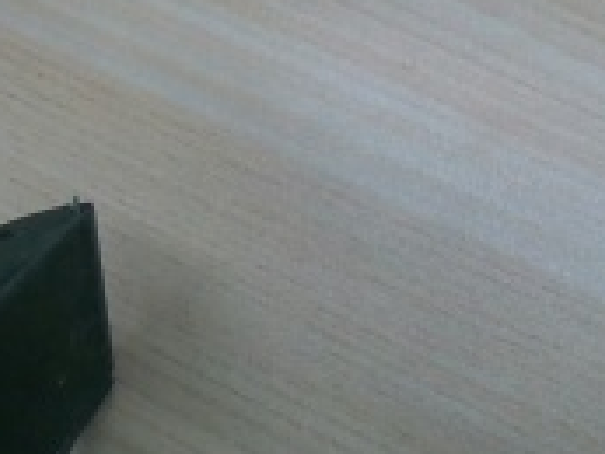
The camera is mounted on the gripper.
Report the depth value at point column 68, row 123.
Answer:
approximately 0.119 m
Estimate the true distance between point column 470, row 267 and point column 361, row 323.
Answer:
approximately 0.017 m
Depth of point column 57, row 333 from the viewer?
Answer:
approximately 0.075 m
